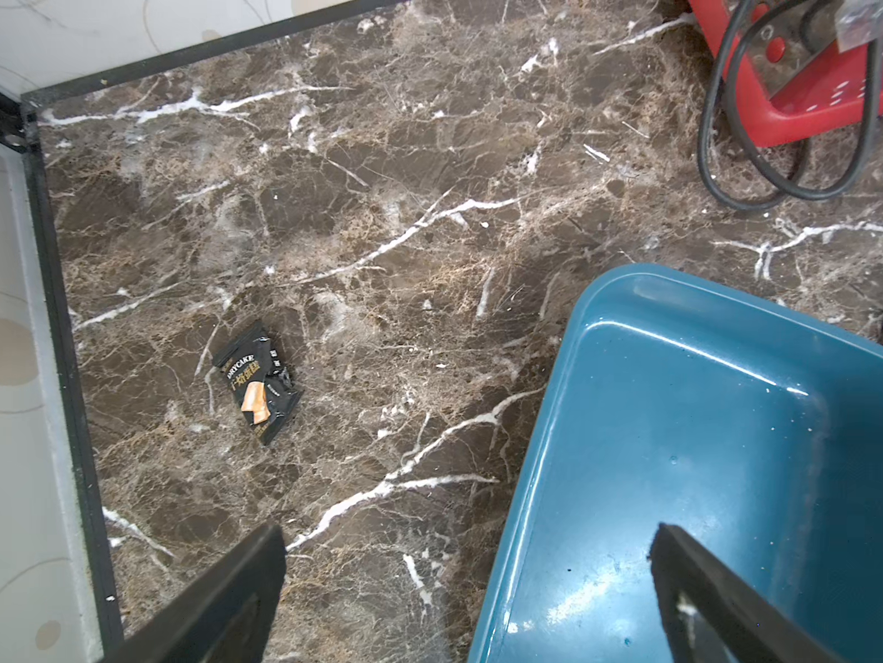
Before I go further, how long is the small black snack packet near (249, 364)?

7.6 cm

